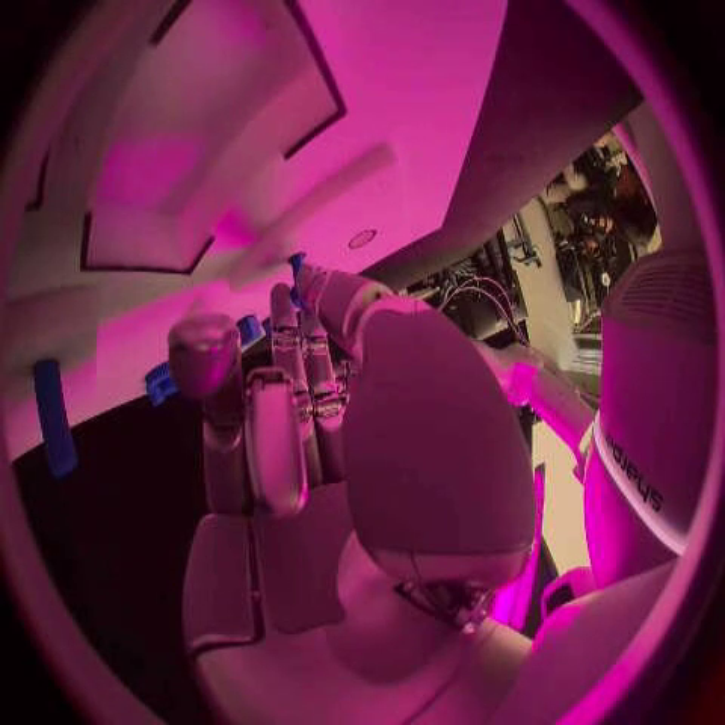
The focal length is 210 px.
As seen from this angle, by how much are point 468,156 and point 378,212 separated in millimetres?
73

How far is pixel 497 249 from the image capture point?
1.705 ft

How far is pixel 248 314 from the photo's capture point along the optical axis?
163 millimetres

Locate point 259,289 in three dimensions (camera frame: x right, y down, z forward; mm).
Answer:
(-72, -43, 135)

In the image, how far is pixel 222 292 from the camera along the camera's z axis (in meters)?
0.113

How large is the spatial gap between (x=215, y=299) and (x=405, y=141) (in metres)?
0.133

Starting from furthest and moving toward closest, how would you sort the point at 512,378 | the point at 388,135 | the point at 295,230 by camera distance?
the point at 512,378 > the point at 295,230 > the point at 388,135

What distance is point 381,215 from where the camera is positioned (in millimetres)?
128

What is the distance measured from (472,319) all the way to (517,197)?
1220 millimetres

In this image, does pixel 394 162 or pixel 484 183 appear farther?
pixel 484 183

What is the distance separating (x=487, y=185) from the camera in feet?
0.490

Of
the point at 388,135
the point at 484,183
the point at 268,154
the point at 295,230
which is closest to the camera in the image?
the point at 268,154

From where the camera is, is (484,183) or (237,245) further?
(484,183)

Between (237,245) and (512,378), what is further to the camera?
(512,378)

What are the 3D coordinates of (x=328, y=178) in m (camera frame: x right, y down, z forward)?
(-0.013, -0.065, 0.076)

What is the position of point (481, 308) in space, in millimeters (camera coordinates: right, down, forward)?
(867, -301, 1271)

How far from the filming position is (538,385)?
1.232ft

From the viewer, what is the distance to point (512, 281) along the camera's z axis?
528 mm

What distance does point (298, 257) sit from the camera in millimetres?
116

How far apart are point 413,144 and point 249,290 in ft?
0.411

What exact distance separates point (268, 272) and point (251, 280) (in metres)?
0.012

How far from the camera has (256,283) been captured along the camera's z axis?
125 mm

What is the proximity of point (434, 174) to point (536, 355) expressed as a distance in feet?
1.632
